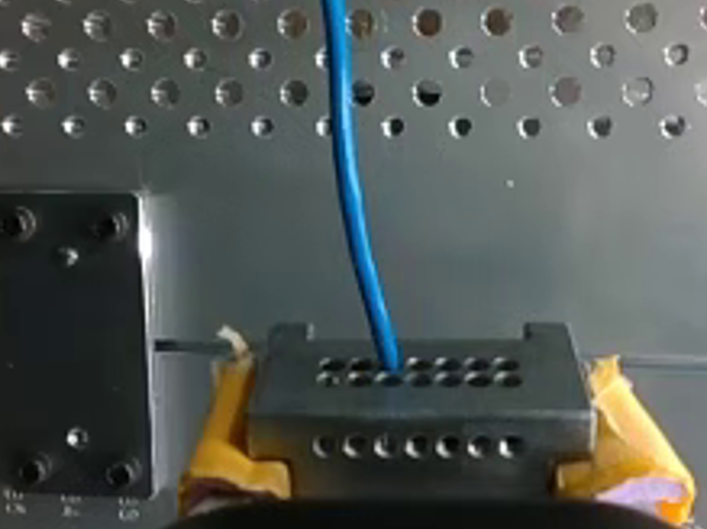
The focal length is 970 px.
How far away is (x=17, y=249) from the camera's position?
1.023 feet

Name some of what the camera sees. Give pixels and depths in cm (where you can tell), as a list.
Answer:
- black screwed plate [69, 337]: 31.4 cm
- cable [340, 88]

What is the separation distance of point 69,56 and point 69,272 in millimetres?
67

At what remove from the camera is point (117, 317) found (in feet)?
1.01

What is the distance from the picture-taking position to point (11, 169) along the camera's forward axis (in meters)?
0.31

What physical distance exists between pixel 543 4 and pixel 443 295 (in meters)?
0.09

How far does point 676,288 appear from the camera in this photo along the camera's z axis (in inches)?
10.97

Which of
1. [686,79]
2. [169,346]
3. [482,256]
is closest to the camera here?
[686,79]

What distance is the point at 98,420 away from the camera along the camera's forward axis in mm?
317

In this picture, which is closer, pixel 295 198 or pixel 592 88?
pixel 592 88

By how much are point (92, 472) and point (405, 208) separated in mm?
134

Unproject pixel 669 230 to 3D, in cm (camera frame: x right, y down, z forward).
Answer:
(9.1, -1.0, 27.6)

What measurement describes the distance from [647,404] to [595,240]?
0.171 ft

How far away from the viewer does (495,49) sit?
277 mm

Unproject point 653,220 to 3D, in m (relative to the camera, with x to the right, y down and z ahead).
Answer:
(0.087, -0.013, 0.277)

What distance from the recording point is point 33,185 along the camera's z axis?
12.25 inches

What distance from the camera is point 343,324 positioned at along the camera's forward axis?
30.1cm

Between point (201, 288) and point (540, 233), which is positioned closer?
point (540, 233)
